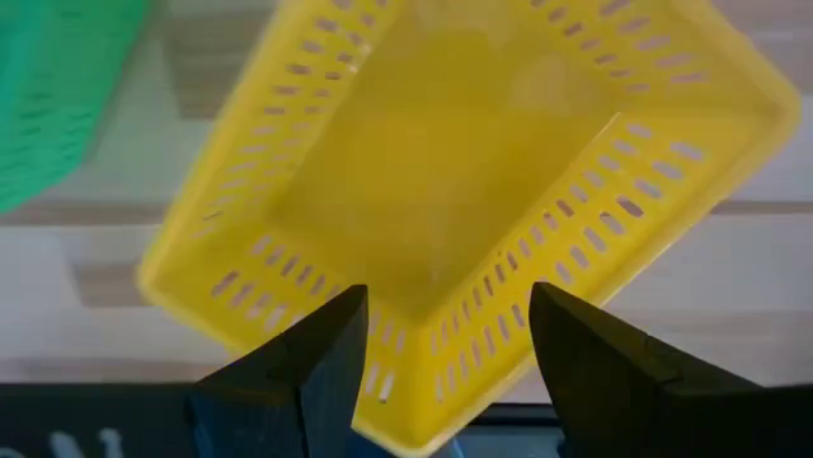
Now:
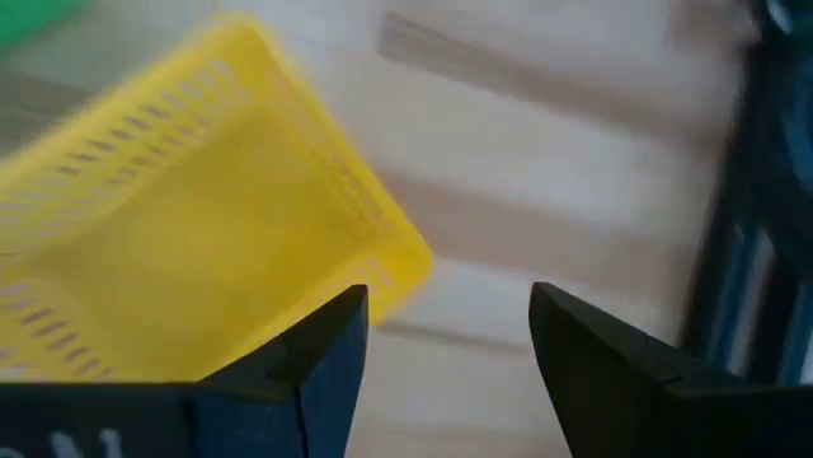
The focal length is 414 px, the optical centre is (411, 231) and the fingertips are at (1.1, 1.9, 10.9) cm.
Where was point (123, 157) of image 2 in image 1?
[317, 76]
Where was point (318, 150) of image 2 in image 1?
out of view
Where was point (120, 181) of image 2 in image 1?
[318, 108]
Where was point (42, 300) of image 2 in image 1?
[285, 245]
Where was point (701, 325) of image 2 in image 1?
out of view
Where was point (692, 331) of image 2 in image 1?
out of view
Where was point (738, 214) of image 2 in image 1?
out of view
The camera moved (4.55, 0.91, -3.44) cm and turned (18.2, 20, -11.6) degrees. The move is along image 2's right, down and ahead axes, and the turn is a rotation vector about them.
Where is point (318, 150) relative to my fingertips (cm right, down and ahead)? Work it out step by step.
Match in image 1: out of view, so can't triangulate
Depth by eye ≈ 19.7 cm
Right of the camera = (x − centre x) × depth ÷ focal length = (318 − 411) × 19.7 ÷ 414 = -4.4 cm
Down from the camera = (y − centre y) × depth ÷ focal length = (150 − 231) × 19.7 ÷ 414 = -3.9 cm
From the fingertips = (right, down, depth) − fingertips = (-4.4, -3.9, 19.7) − (1.1, 1.9, 10.9) = (-5.5, -5.8, 8.8) cm
Would the fingertips close on that exact spot? no
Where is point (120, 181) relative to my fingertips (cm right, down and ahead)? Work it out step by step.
Match in image 1: (318, 108)
Lens distortion: too large to triangulate
Depth by eye ≈ 17.9 cm
Right of the camera ≈ -12.8 cm
Down from the camera ≈ -2.2 cm
From the fingertips = (right, down, depth) − fingertips = (-12.8, -2.2, 17.9) − (1.1, 1.9, 10.9) = (-13.9, -4.1, 7.0) cm
Would the fingertips close on that exact spot? no
